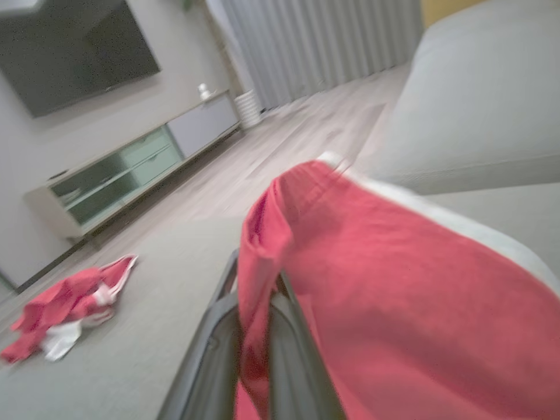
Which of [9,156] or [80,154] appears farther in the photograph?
[80,154]

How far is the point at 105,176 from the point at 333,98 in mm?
2187

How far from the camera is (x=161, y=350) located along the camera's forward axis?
254mm

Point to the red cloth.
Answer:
(403, 315)

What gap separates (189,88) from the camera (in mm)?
2856

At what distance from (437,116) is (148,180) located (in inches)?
78.01

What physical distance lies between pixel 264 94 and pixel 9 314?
11.643 feet

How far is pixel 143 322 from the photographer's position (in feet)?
0.99

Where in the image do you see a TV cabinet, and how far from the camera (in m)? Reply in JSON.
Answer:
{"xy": [134, 174], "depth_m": 1.999}

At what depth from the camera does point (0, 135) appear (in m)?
1.60

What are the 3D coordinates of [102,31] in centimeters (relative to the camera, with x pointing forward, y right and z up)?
(212.3, -134.2, 135.6)

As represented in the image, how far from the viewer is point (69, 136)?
6.324 ft

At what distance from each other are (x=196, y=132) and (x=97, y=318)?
238.9 centimetres

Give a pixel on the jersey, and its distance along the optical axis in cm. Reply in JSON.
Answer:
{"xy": [64, 307], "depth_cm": 32.8}

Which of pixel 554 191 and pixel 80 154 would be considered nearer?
pixel 554 191

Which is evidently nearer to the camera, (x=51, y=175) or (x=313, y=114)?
(x=51, y=175)

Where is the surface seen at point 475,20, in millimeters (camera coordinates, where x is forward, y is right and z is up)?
(1353, 844, 821)

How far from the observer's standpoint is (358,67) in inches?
132.22

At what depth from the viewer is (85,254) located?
5.766ft

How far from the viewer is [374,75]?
3.20 meters
